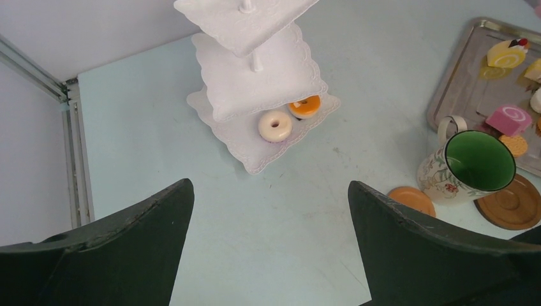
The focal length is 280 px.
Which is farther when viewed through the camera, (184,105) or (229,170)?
(184,105)

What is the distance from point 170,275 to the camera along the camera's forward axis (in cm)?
11.6

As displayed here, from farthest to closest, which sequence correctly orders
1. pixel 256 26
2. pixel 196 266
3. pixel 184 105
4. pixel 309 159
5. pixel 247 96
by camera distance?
pixel 184 105 → pixel 309 159 → pixel 196 266 → pixel 247 96 → pixel 256 26

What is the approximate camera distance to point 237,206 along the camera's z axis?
0.528 metres

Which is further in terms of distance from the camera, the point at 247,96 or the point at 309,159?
the point at 309,159

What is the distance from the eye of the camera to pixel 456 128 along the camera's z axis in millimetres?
464

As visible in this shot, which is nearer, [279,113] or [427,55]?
[279,113]

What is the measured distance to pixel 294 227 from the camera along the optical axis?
0.506 m

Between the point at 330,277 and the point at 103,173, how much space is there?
50.0 centimetres

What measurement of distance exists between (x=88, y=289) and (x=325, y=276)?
466 mm

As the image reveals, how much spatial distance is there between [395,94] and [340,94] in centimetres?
11.9

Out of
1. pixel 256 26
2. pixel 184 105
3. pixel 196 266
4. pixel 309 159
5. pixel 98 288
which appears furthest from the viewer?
pixel 184 105

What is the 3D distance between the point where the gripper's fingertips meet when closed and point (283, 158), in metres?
0.410

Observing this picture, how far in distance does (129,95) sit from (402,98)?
62.0 centimetres

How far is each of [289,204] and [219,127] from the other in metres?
0.215

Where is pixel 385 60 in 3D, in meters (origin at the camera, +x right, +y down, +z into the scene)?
(0.261, -0.215, 0.632)

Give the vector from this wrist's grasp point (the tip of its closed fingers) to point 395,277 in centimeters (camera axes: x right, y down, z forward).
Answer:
(4.5, 2.6, -5.5)

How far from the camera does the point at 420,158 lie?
53.9 cm

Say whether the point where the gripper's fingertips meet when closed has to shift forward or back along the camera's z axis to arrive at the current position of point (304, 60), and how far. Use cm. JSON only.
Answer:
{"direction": "forward", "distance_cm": 32.4}

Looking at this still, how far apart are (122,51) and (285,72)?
46.0 cm

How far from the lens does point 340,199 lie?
1.703 ft

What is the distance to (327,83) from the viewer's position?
2.032 feet

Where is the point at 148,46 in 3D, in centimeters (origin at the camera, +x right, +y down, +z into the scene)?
(-31.5, -27.2, 69.2)

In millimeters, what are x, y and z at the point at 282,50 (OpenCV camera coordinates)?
(18, -183, 487)

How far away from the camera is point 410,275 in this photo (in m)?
0.085

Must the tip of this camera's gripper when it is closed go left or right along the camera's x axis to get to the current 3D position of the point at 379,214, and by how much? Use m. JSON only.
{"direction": "right", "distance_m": 0.045}

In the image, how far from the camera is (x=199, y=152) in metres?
0.576
